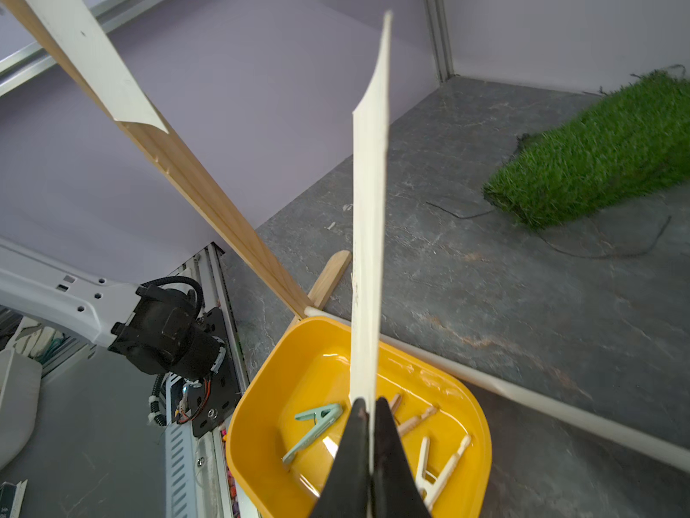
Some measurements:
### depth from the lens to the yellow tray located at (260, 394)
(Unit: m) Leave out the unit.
0.341

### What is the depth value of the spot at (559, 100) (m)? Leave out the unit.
0.487

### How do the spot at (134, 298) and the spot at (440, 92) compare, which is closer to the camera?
spot at (134, 298)

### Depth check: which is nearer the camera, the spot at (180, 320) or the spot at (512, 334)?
spot at (512, 334)

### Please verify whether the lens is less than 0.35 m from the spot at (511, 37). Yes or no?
no

